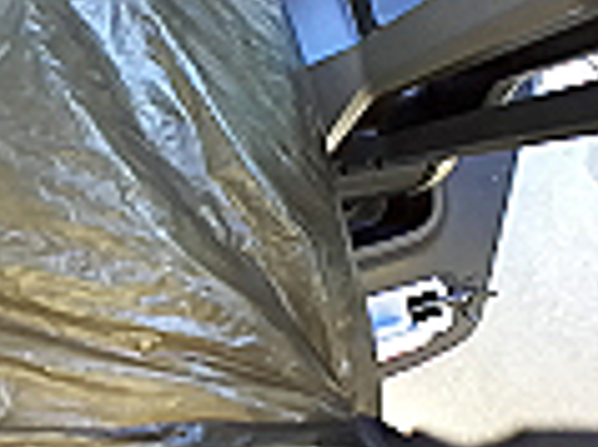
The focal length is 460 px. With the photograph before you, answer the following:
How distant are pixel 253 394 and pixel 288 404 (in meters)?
0.01

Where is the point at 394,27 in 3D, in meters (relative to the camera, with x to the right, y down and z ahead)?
(0.050, -0.104, 0.247)

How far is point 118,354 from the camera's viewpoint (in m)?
0.12

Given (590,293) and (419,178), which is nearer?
(419,178)

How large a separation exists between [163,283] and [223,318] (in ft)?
0.06

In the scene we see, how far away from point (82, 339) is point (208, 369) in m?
0.03

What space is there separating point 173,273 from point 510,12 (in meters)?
0.17

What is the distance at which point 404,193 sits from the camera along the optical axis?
47.6 cm

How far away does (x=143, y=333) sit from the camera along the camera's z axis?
117 millimetres

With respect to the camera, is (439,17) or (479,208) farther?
(479,208)

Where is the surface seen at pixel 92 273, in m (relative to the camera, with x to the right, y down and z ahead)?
(-0.055, 0.013, 0.118)

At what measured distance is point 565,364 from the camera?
1.25 metres

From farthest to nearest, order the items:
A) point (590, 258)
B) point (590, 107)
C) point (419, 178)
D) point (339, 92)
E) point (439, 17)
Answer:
point (590, 258) → point (419, 178) → point (339, 92) → point (439, 17) → point (590, 107)

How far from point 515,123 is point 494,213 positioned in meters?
0.38

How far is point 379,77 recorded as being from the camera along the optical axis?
0.867 ft

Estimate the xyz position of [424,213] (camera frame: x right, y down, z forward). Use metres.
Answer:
(0.133, -0.011, 0.498)

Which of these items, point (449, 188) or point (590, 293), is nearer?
point (449, 188)

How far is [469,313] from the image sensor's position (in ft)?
1.74

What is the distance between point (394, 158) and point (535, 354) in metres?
1.13

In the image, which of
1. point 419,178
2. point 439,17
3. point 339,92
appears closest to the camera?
point 439,17

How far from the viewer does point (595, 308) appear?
1.29m

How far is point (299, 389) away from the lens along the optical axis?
4.92 inches

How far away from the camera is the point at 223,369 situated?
0.390ft
